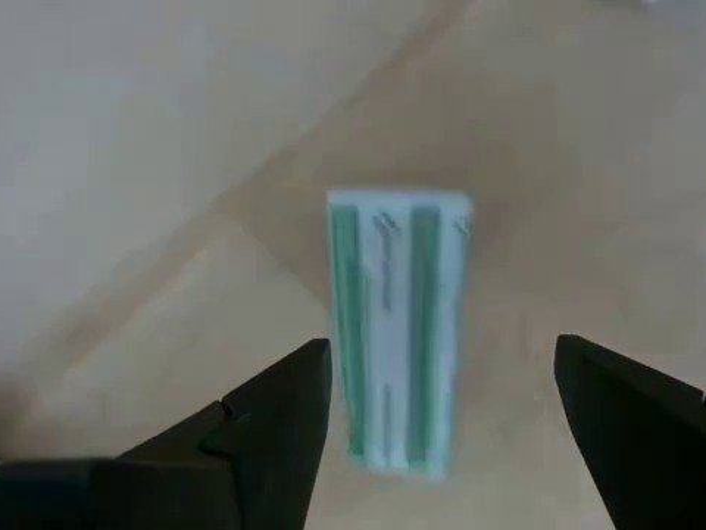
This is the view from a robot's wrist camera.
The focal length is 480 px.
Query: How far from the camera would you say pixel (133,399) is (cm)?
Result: 15.0 cm
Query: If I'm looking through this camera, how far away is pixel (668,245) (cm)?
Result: 11.6 cm
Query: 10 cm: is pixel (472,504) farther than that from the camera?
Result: yep
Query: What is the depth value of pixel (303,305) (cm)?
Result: 13.2 cm
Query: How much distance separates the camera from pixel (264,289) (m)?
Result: 0.132 m
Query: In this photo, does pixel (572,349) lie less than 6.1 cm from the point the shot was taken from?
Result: nope
